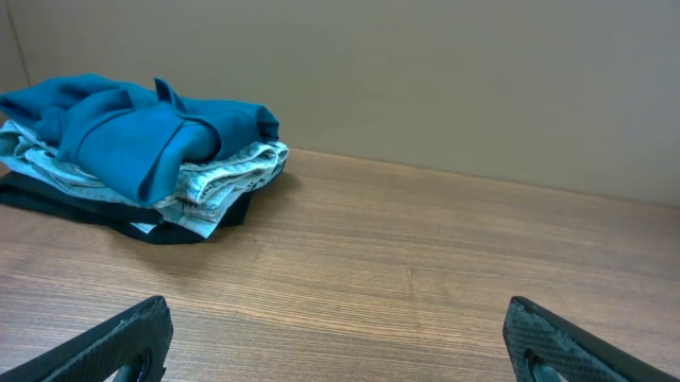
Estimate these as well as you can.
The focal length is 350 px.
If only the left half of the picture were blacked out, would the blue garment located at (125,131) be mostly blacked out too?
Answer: yes
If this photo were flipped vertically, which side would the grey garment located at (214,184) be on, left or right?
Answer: left
